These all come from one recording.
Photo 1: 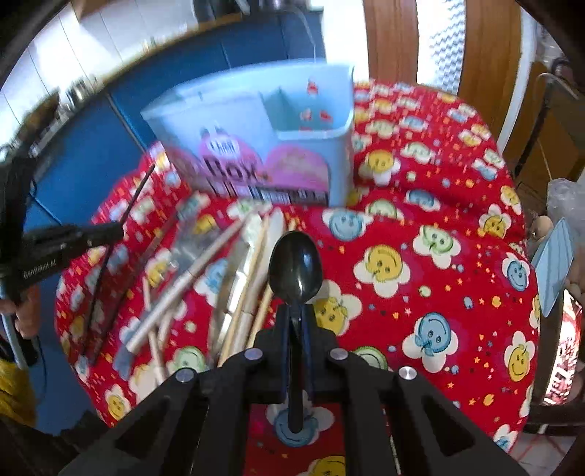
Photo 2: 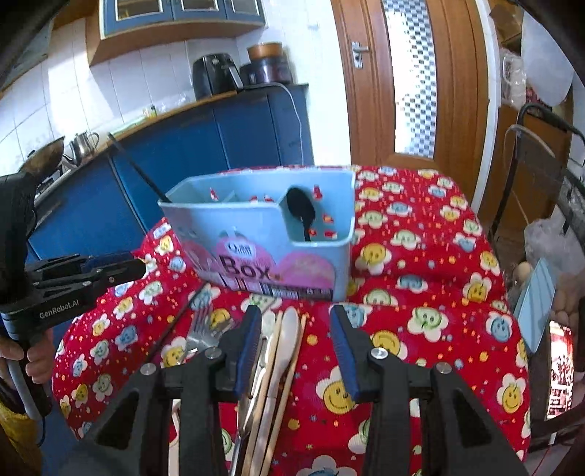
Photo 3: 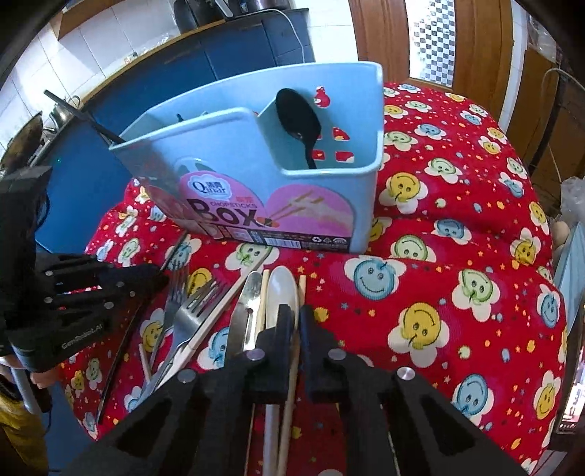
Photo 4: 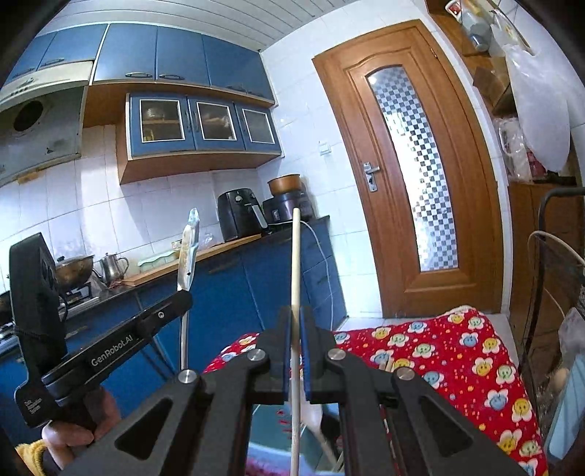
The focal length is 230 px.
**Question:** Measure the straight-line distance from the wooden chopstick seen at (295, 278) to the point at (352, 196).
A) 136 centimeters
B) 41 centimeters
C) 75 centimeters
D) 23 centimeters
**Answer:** A

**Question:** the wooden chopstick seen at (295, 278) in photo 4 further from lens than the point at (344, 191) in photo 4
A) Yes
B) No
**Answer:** B

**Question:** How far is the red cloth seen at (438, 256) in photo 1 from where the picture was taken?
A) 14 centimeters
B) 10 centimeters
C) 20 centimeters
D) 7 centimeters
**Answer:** A

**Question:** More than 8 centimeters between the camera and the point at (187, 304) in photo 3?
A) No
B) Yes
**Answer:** B

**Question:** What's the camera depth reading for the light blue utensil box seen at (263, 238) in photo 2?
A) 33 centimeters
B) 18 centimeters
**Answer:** B

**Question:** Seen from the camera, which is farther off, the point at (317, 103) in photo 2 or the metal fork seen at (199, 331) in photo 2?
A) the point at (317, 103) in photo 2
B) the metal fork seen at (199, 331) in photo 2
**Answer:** A

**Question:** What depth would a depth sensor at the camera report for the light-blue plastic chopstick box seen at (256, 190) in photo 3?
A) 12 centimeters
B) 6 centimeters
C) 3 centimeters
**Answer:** A

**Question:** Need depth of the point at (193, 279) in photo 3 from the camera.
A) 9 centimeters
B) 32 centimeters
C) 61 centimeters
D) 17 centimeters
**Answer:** D

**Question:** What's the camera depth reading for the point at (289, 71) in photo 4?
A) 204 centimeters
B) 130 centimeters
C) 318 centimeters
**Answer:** B

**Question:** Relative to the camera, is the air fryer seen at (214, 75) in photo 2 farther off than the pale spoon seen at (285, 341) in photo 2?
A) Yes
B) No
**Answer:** A

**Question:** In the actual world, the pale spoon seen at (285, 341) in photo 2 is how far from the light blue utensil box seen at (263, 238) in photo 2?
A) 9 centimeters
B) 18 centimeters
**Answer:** A

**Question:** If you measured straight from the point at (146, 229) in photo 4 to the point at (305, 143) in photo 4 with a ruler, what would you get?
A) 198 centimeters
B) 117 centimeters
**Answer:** B

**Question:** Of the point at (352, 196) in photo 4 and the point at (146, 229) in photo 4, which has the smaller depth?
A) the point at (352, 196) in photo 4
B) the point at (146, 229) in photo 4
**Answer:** B

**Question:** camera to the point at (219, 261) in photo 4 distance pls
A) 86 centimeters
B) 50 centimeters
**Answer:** A

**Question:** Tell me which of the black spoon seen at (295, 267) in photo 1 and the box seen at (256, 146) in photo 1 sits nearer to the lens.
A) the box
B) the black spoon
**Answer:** B

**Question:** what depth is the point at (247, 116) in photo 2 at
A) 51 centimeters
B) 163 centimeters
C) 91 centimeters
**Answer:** C

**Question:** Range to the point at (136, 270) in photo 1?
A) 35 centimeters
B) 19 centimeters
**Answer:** B

